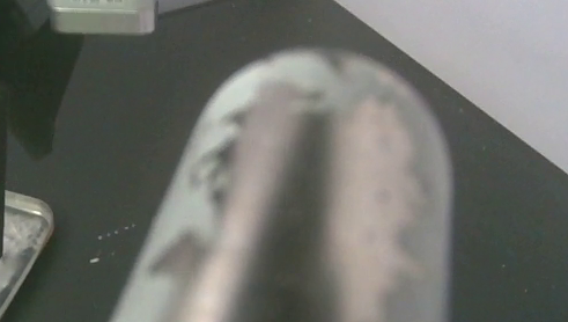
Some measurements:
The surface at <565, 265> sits 408 mm from the camera.
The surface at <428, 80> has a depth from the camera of 564 mm.
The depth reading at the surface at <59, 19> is 195 mm.
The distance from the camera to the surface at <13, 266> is 332 mm.
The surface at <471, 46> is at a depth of 544 mm.
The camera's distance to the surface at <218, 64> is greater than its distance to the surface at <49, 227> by 184 mm.
